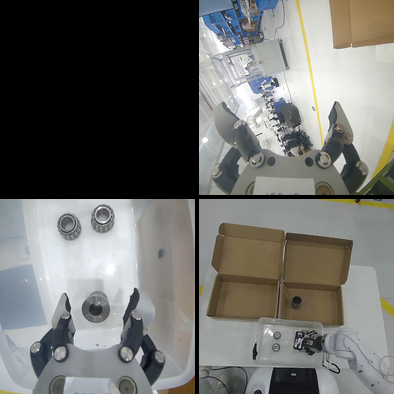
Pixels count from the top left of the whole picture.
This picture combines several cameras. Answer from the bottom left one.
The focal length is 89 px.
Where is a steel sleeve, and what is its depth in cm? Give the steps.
Pixel: (95, 309)
Endpoints: (86, 299), (107, 316)
Apparent size = √((107 - 86)² + (316 - 299)²) = 27 px
Real size ≈ 3.6 cm
Distance from the camera = focal length · real size / apparent size = 89 · 3.6 / 27 = 11.9 cm
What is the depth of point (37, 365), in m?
0.062
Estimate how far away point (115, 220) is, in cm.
14.3
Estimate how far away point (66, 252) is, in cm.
15.8
